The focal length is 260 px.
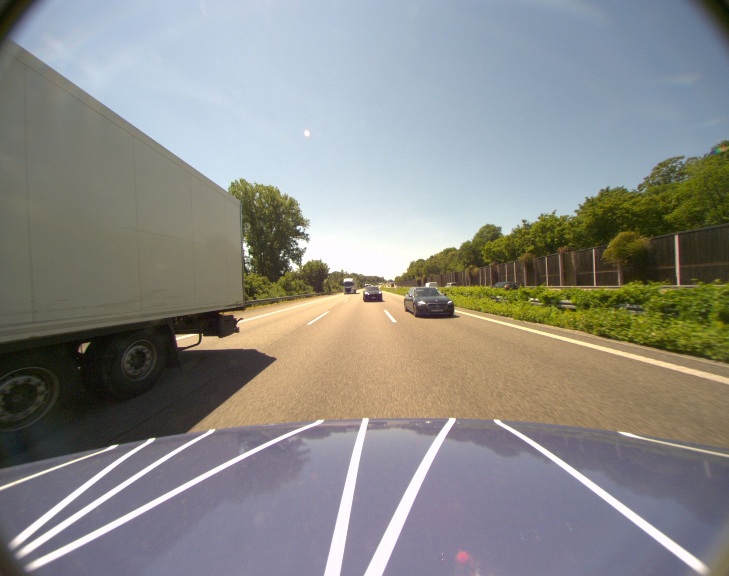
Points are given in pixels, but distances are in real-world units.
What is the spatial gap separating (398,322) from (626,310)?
7453mm

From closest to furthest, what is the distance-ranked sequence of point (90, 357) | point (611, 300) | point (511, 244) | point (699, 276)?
point (90, 357) < point (611, 300) < point (699, 276) < point (511, 244)

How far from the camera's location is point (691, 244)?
21824 millimetres

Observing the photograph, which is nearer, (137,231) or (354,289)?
(137,231)

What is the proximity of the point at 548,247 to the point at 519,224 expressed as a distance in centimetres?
986

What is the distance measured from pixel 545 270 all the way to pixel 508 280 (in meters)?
10.8

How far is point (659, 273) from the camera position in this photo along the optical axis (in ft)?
80.8

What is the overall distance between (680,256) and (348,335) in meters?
31.8

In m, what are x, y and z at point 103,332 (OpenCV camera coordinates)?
(-3.33, 0.53, 3.25)

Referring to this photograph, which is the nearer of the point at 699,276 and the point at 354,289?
the point at 699,276

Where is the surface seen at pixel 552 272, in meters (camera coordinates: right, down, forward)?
(27.68, -2.73, 38.05)

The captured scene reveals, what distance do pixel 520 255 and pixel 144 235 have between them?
54.9 meters

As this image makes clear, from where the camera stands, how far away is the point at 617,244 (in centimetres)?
2708

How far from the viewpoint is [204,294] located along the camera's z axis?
17.4 feet

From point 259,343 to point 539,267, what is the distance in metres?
47.2

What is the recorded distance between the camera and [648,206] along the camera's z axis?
93.6 feet

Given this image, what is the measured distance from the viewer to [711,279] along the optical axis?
2065 centimetres

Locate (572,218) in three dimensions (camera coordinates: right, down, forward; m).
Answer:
(28.87, -10.00, 35.72)

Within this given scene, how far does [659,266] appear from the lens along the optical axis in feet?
80.9

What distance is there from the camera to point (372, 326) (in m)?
10.9

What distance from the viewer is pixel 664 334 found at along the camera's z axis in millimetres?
6053

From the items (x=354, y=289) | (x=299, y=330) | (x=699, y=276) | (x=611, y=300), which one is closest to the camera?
(x=611, y=300)
